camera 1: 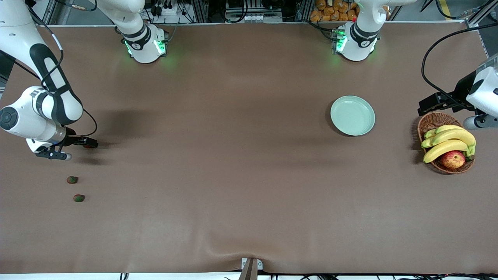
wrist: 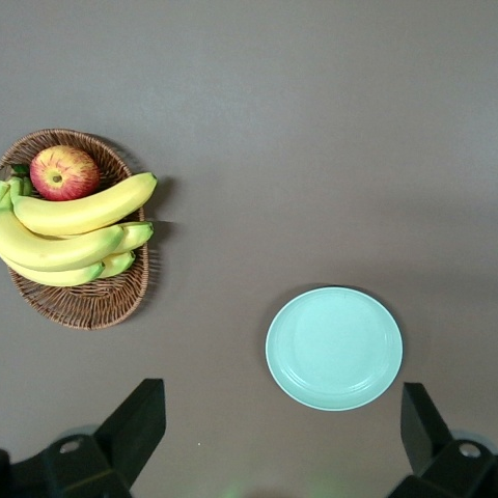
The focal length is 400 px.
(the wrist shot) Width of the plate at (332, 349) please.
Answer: Somewhere near 20 centimeters.
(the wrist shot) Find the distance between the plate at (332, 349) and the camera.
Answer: I'd say 61 centimeters.
